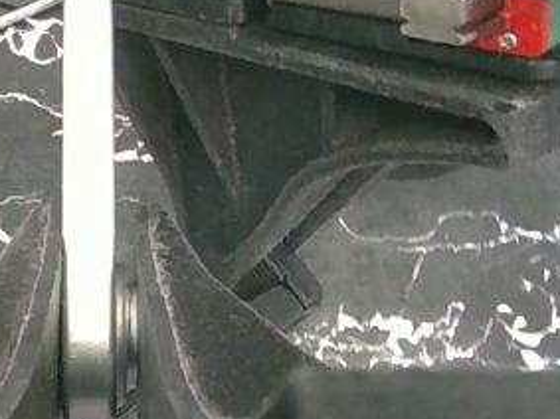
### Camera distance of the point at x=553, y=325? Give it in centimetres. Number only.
41.7

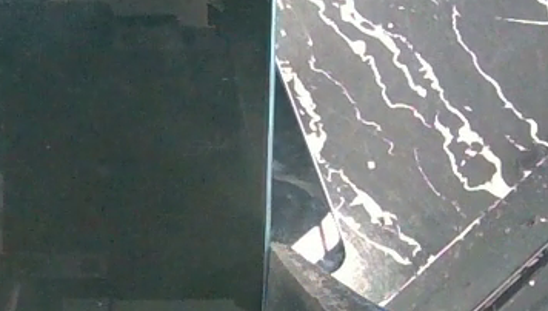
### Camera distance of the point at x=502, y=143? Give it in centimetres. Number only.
37.0

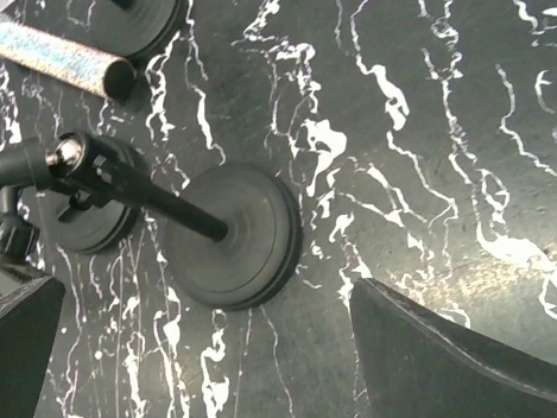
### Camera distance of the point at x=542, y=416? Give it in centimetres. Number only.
7.0

